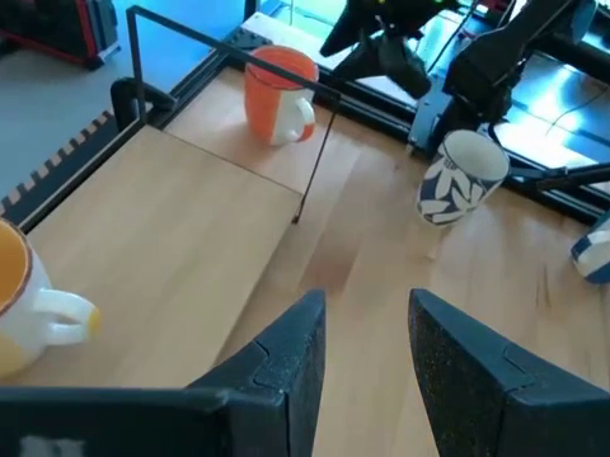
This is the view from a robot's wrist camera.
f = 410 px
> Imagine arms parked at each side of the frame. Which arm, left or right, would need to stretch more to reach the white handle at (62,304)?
right
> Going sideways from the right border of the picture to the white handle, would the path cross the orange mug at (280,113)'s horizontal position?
yes
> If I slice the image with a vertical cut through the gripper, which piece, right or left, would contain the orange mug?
left
